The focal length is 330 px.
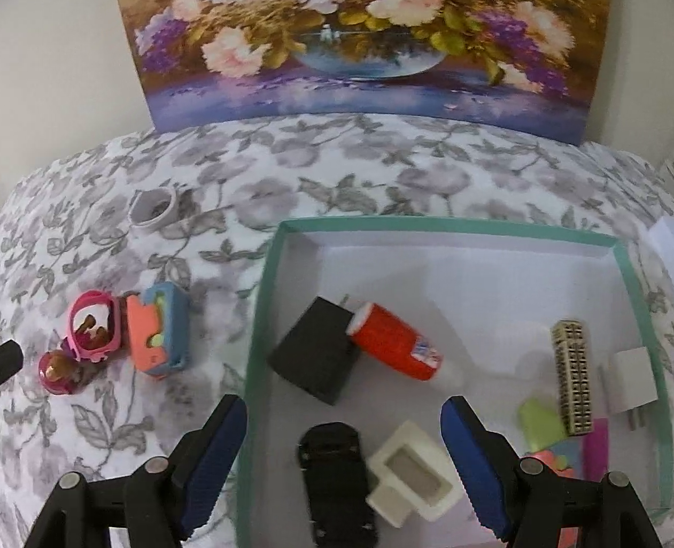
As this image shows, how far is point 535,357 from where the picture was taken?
0.627 feet

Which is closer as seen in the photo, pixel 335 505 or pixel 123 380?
pixel 335 505

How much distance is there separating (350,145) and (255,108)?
15.1 cm

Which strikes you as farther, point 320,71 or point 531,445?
point 320,71

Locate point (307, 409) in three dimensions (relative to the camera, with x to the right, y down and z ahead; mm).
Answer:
(-18, 82, 188)

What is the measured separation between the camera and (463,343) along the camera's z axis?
7.96 inches

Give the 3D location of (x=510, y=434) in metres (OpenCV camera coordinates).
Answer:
(0.109, 0.097, 0.166)

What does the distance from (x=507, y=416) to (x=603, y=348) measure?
0.344 feet

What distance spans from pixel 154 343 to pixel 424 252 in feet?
0.688

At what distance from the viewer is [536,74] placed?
0.279 meters

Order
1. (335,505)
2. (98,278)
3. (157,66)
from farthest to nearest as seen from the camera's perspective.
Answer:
(157,66), (98,278), (335,505)

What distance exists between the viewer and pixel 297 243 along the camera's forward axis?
24.7cm

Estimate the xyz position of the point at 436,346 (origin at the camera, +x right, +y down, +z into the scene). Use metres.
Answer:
(0.065, 0.046, 0.203)

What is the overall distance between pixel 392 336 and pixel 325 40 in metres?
0.329

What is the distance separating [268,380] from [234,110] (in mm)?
350

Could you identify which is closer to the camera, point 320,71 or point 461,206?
point 461,206

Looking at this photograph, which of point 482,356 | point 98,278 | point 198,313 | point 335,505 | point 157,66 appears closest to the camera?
point 335,505

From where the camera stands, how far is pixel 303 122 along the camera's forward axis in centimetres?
36.4

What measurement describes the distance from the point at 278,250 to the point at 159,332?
4.15 inches

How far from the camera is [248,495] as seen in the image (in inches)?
5.85

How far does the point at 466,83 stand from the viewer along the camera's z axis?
314 millimetres

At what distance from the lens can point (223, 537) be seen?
0.480 feet

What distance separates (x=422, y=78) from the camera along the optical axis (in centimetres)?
32.1
